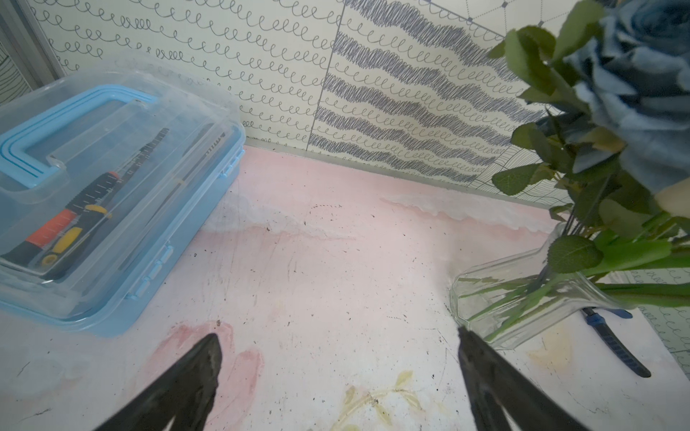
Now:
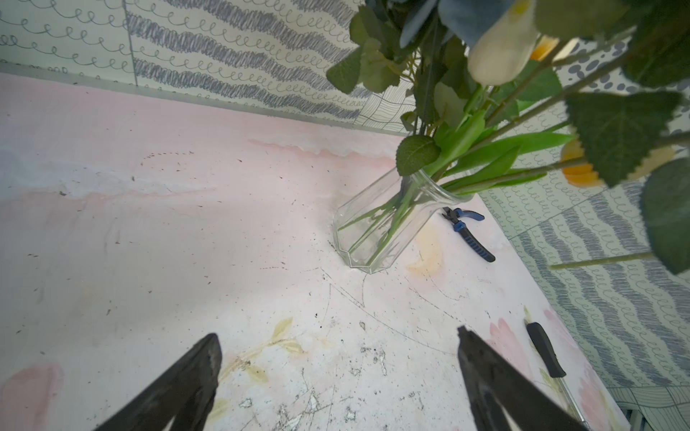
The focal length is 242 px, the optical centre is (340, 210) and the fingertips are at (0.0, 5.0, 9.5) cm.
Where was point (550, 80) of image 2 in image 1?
out of view
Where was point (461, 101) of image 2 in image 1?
[639, 216]
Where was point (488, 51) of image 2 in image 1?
[680, 195]
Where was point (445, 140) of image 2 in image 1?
[609, 247]
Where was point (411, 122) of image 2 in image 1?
[558, 213]
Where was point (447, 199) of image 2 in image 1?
[605, 302]
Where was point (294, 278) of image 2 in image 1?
[414, 333]
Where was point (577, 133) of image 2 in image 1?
out of view
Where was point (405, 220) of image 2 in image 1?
[541, 308]
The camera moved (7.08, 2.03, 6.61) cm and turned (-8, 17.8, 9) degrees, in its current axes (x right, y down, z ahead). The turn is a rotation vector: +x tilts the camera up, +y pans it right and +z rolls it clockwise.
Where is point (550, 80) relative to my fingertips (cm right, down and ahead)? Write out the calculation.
Match in image 1: out of view, so can't triangulate
Depth by eye ≈ 16.0 cm
Right of the camera ≈ 13.9 cm
Down from the camera ≈ -8.1 cm
Offset = (right, down, depth) - fingertips = (13.9, -8.1, 16.0) - (0.0, 5.0, 9.5) = (13.9, -13.1, 6.5) cm
Would closing now pinch that exact spot? no
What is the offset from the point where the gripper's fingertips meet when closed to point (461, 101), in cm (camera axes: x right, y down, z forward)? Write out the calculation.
Match in image 1: (639, 216)
Lens distortion: small, but non-square pixels can throw off triangulation
Depth by eye ≈ 17.6 cm
Right of the camera ≈ 8.8 cm
Down from the camera ≈ -7.4 cm
Offset = (right, down, depth) - fingertips = (8.8, -7.4, 17.6) - (0.0, 5.0, 9.5) = (8.8, -12.4, 8.1) cm
Would closing now pinch that exact spot? no
